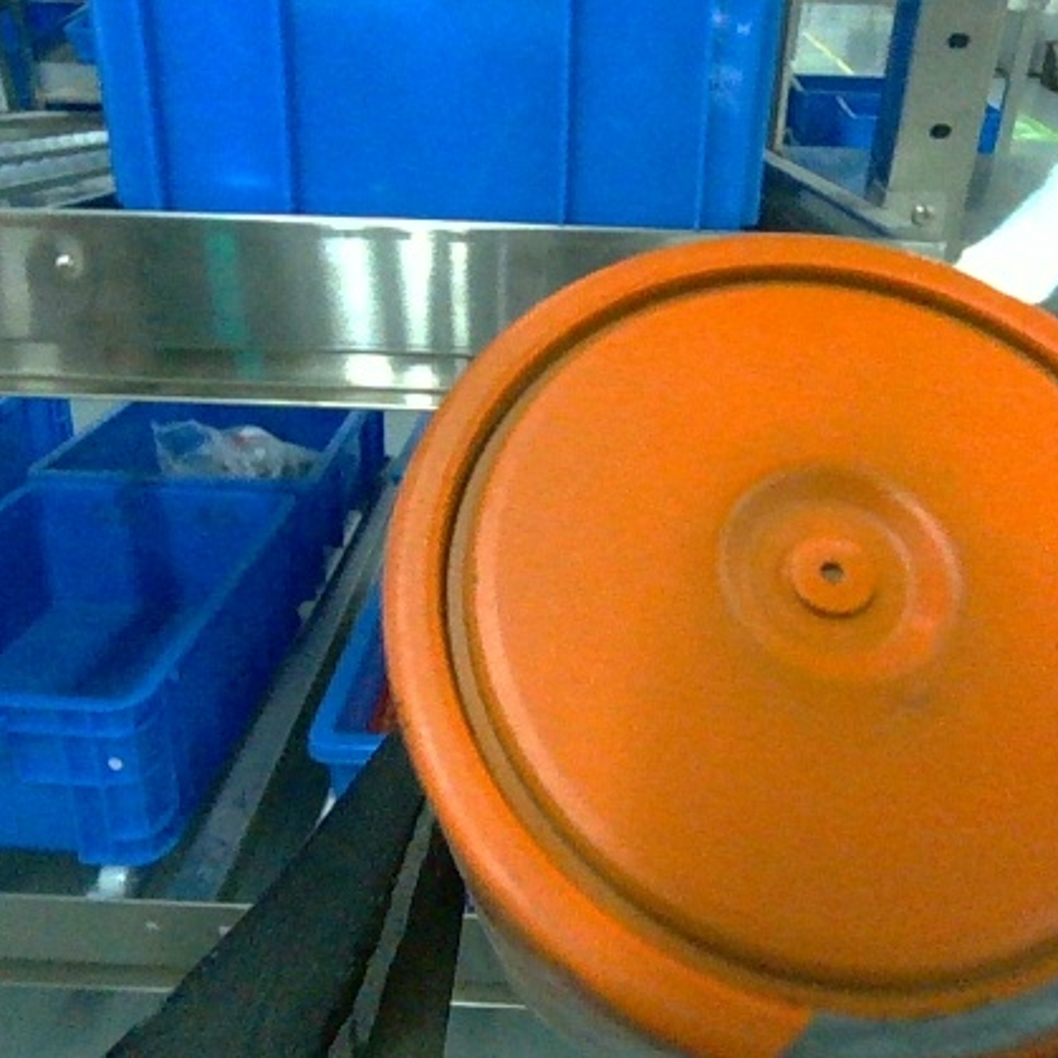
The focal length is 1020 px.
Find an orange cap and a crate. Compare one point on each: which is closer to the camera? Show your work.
Orange cap: at (837, 640), depth ≈ 6.5 cm
Crate: at (589, 84), depth ≈ 46.8 cm
Comparison: 6.5 < 46.8
Closer to the camera: orange cap
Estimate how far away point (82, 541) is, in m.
1.15
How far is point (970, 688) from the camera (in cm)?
6.5
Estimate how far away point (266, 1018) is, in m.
0.06
